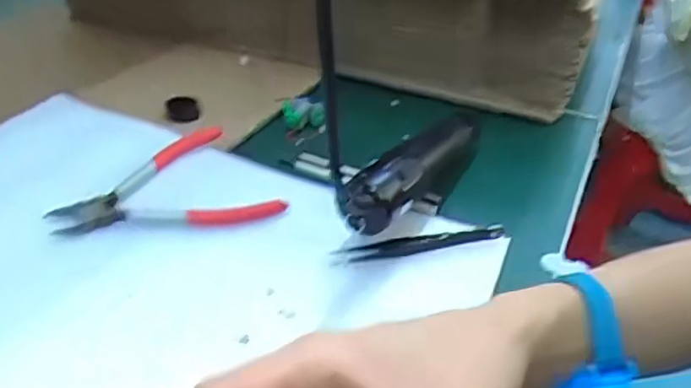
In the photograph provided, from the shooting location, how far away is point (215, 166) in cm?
46.4

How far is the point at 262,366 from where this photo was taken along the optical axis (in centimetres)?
20.2

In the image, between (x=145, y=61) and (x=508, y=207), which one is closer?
(x=508, y=207)

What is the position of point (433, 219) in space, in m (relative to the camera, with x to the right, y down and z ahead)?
(0.062, 0.018, 0.425)

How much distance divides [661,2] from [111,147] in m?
0.980

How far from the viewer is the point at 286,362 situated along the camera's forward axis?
20.3 cm

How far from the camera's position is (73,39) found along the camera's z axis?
2.527 ft

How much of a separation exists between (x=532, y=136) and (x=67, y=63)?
0.608 metres

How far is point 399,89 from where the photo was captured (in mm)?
619

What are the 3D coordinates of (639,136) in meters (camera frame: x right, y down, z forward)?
(0.524, -0.103, 1.087)

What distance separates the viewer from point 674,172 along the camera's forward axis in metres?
1.089

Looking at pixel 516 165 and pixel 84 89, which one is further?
pixel 84 89

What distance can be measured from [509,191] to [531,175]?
0.030 m

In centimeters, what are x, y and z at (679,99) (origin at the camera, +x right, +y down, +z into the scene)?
(56.4, -16.0, 102.7)

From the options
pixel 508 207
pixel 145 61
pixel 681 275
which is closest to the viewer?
pixel 681 275

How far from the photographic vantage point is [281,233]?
1.310 ft

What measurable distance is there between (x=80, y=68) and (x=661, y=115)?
3.056ft

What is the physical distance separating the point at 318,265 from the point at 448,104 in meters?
0.270

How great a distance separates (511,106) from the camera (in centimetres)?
58.3

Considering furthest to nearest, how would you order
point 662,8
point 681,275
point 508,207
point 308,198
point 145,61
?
point 662,8 > point 145,61 > point 508,207 > point 308,198 > point 681,275

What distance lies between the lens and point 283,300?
1.154ft

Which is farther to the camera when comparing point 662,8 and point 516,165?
point 662,8

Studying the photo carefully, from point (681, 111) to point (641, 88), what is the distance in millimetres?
109
